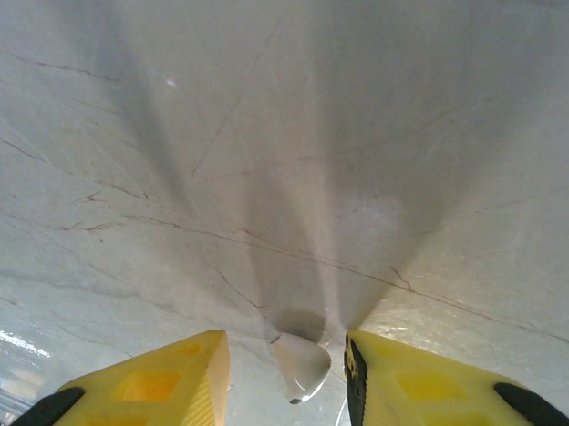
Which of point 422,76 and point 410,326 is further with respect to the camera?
point 410,326

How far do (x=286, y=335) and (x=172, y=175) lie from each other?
0.052m

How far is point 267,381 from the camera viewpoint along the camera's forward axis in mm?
122

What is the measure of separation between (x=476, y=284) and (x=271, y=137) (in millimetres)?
49

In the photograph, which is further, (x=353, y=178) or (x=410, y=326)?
(x=410, y=326)

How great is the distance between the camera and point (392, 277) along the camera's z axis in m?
0.075

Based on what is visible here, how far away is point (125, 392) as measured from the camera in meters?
0.067

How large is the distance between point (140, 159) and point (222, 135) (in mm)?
21

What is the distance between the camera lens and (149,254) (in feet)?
0.305

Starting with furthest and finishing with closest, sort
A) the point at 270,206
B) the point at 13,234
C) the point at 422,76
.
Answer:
the point at 13,234, the point at 270,206, the point at 422,76

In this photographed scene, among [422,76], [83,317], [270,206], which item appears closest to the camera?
[422,76]

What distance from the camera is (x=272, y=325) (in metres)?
0.099

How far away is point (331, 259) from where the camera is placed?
7.6 cm

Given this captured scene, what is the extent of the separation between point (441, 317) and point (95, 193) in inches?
3.31

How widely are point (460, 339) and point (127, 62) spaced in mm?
89

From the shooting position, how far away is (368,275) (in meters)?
0.077

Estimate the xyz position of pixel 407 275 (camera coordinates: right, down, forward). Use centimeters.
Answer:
(2.5, 1.3, 7.4)

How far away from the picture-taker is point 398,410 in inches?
2.21

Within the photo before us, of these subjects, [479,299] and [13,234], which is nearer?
[479,299]

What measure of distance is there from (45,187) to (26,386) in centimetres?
19.6

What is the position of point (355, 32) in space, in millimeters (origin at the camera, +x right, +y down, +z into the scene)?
(9, -24, 48)

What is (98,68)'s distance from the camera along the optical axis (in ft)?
0.204

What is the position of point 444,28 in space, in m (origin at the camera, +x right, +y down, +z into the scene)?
(0.020, -0.023, 0.045)
